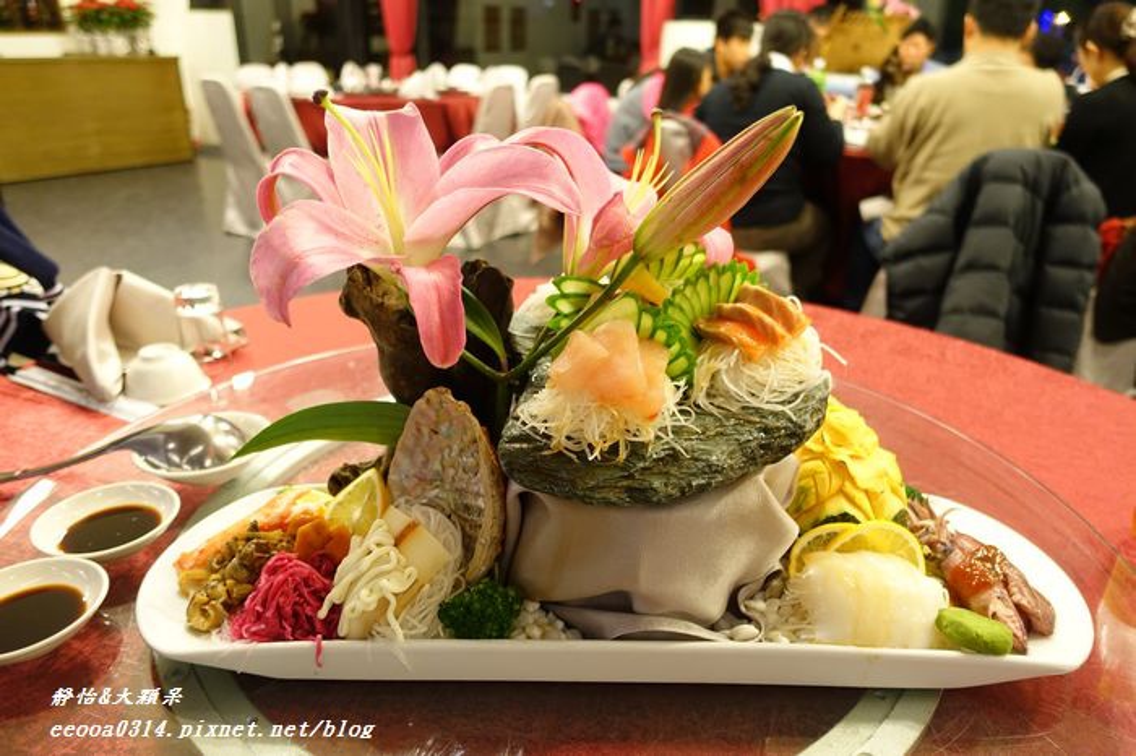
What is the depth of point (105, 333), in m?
0.88
